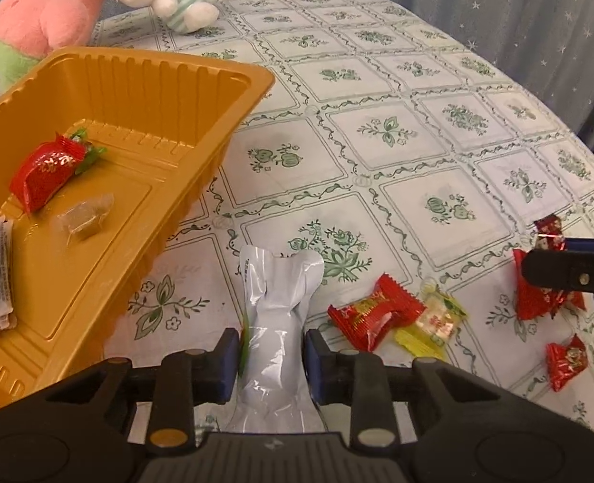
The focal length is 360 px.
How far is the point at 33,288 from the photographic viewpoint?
180mm

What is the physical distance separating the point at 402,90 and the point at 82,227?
12.04 inches

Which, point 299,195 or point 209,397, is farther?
point 299,195

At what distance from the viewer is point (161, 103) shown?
236 millimetres

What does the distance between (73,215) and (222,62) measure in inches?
5.58

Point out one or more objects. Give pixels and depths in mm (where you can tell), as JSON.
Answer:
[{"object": "red candy", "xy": [44, 172], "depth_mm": 201}, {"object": "clear-wrapped sweet", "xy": [85, 217]}, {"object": "silver snack pouch", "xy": [277, 310], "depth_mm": 146}, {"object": "orange tray", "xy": [169, 68], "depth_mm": 215}]

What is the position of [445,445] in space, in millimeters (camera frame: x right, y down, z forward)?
(29, 38, 55)

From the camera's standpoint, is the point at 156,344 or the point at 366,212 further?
the point at 366,212

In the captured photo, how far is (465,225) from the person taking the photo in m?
0.230

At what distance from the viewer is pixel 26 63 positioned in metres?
0.255

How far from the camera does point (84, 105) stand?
0.257 metres

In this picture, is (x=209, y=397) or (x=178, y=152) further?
(x=178, y=152)

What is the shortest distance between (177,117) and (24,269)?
155 millimetres

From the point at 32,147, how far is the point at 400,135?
1.019ft

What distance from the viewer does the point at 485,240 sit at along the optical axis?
0.736 feet

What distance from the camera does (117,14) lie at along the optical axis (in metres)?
0.469

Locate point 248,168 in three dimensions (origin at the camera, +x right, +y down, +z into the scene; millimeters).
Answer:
(-34, -52, 247)

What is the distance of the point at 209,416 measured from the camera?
0.154 meters
